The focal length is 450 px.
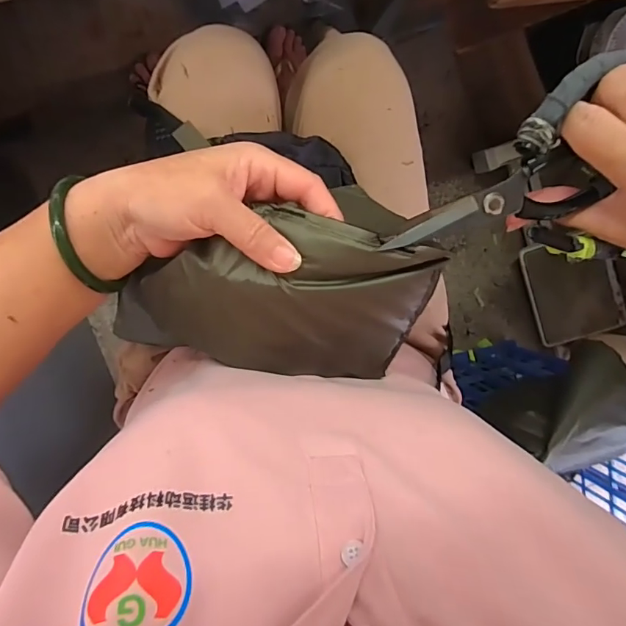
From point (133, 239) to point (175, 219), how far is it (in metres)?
0.044

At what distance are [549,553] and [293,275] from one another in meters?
0.185

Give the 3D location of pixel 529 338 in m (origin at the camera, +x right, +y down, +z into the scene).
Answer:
(0.580, 0.059, 1.247)

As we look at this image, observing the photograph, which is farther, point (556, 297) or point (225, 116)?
point (556, 297)

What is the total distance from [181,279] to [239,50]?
27.5 cm

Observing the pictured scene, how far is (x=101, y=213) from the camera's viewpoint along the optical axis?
244mm

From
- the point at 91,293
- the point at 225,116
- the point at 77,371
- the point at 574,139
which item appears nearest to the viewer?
the point at 574,139

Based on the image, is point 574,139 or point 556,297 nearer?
point 574,139

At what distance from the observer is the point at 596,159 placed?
0.226 meters

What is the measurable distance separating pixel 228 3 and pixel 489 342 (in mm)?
1021

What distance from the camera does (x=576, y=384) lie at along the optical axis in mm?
764

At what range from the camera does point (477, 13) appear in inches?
35.75

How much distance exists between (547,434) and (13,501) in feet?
2.425

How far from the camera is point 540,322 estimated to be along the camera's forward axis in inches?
46.85

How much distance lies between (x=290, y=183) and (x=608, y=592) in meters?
0.248

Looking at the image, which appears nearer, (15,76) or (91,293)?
(91,293)

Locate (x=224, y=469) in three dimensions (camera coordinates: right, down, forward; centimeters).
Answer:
(-4.7, 8.0, 24.4)

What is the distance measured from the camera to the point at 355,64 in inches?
16.58

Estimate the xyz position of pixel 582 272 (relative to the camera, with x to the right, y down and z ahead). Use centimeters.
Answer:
(65.8, -10.7, 112.4)

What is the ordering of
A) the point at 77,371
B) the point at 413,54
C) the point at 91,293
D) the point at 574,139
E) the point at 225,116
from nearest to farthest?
the point at 574,139, the point at 91,293, the point at 225,116, the point at 77,371, the point at 413,54

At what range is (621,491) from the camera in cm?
106.6

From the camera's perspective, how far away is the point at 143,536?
0.207 meters

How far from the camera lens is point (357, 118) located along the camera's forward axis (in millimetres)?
431
